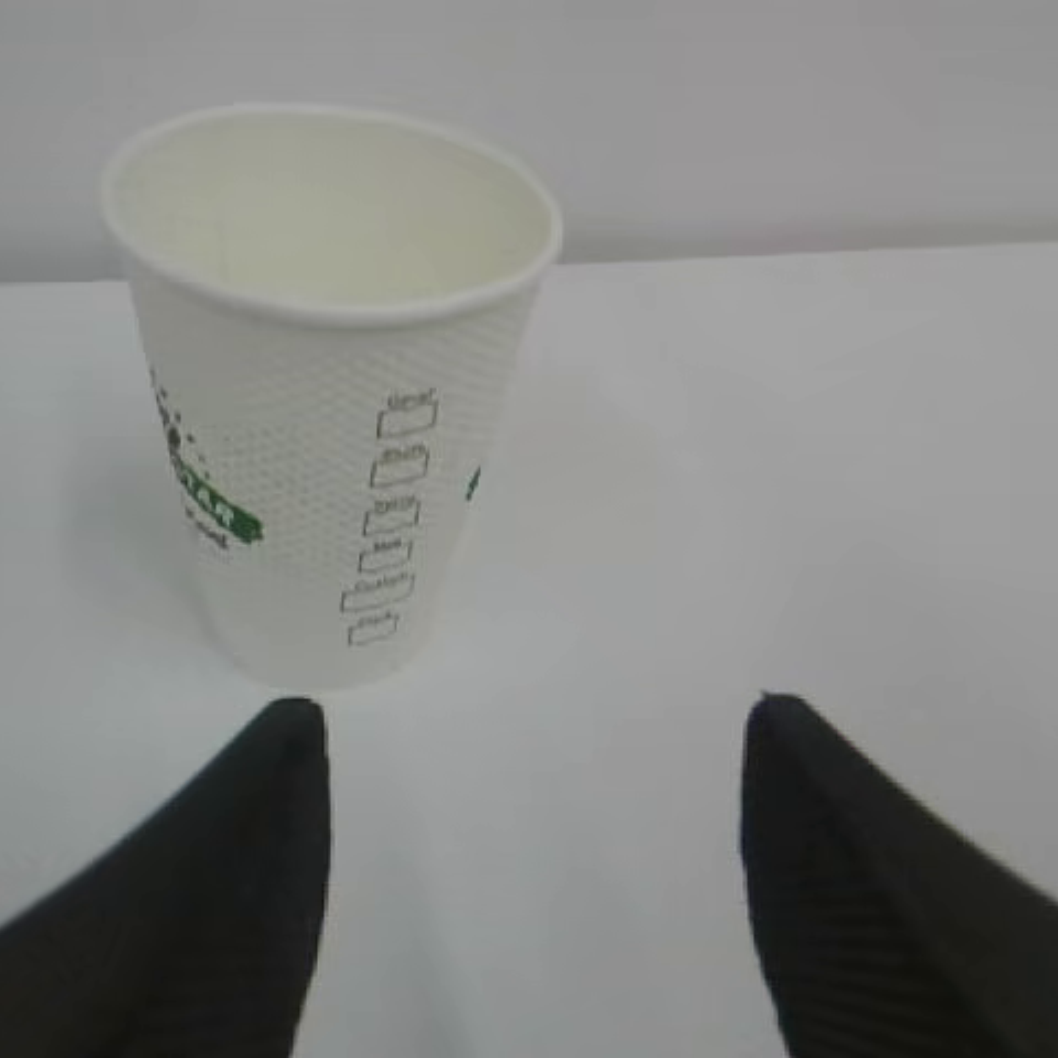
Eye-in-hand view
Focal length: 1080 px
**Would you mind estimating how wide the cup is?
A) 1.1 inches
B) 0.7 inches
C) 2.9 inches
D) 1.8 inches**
C

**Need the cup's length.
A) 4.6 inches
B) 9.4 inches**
A

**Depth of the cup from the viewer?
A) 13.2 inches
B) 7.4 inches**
B

